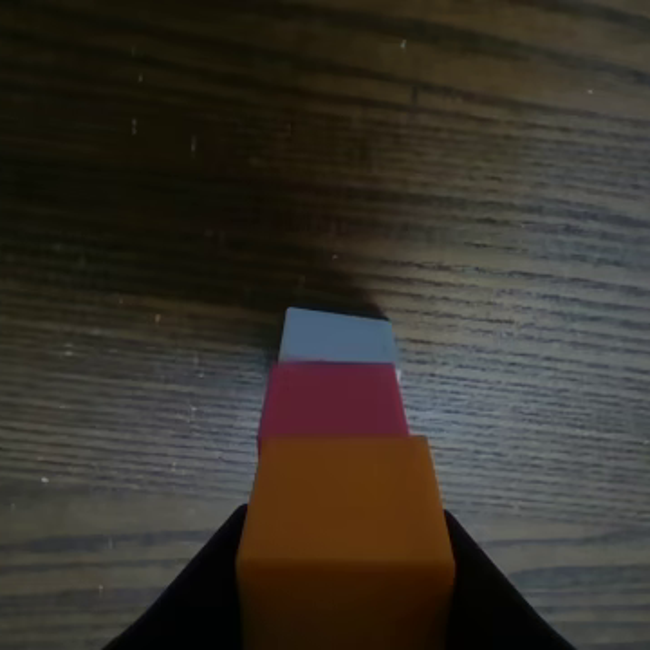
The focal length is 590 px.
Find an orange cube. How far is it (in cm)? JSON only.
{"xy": [345, 551], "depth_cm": 7.3}
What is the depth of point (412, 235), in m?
0.136
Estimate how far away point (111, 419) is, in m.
0.154
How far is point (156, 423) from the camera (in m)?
0.154
